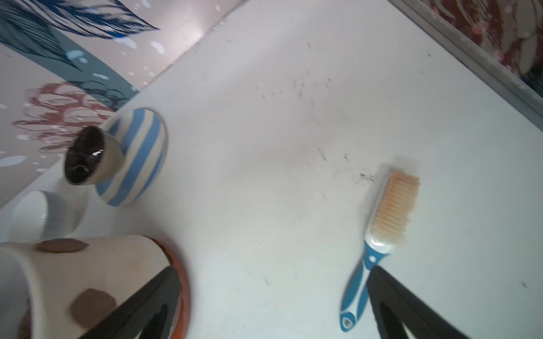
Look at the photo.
Q: What direction, left or right, puts the gripper in line with the brush at (x=385, y=231)? Answer in JSON.
A: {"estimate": "right"}
Q: how far till the fingertips are even with the brush at (x=385, y=231)
Give it in millimetres. Answer in JSON.
A: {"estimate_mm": 103}
